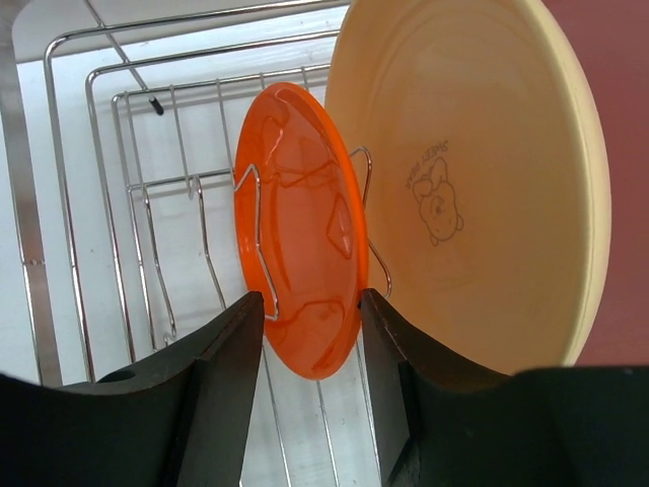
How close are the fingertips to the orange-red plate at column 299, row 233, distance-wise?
7.7cm
